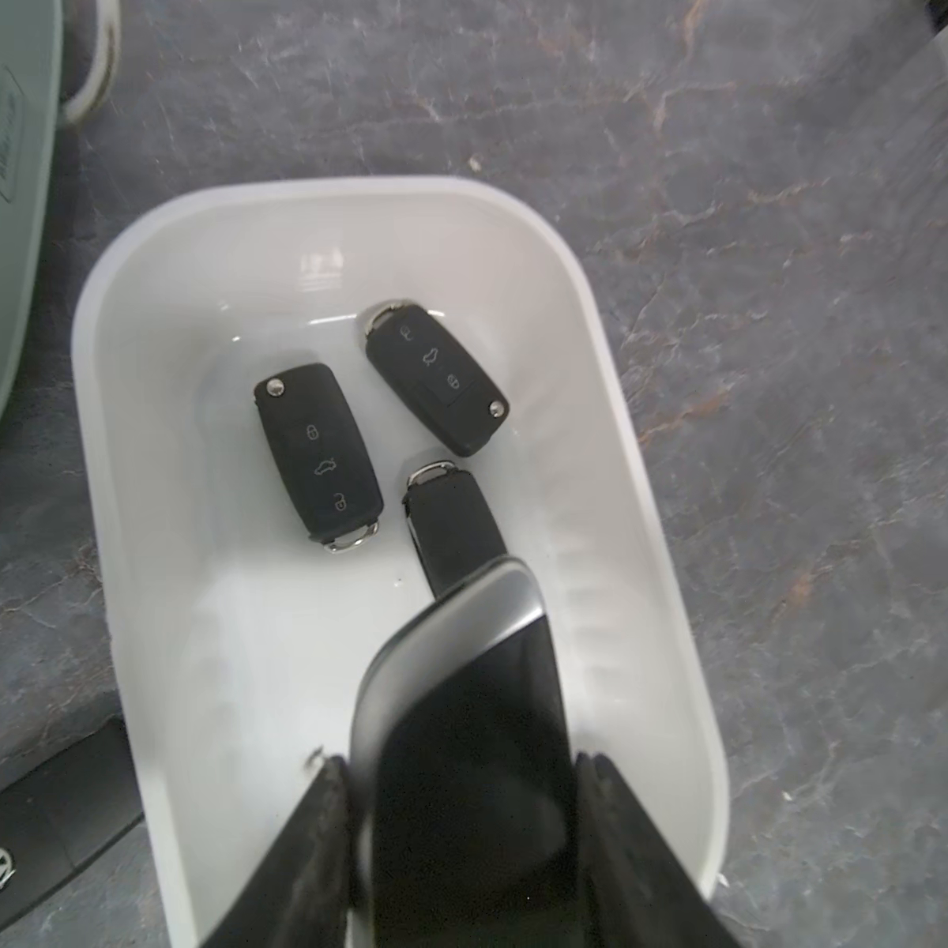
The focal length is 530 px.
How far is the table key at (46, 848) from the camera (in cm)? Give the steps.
True span ≈ 3.4 cm
Edges: (3, 790), (71, 880)
Apparent span = sqrt((71 - 3)^2 + (880 - 790)^2) = 113 px
Depth = focal length * true span / apparent span = 530 * 3.4 / 113 = 15.9 cm
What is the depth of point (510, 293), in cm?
21.7
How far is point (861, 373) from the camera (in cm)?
31.7
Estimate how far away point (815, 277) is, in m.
0.322
